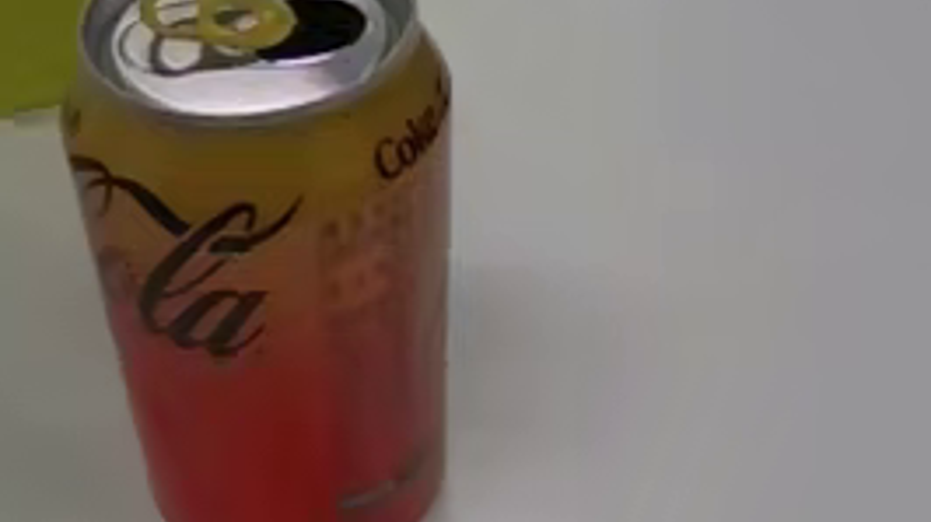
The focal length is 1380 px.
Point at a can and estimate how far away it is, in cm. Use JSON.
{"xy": [260, 176], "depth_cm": 20.4}
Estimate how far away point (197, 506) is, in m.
0.27
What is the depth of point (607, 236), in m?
0.35
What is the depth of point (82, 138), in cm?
21.8
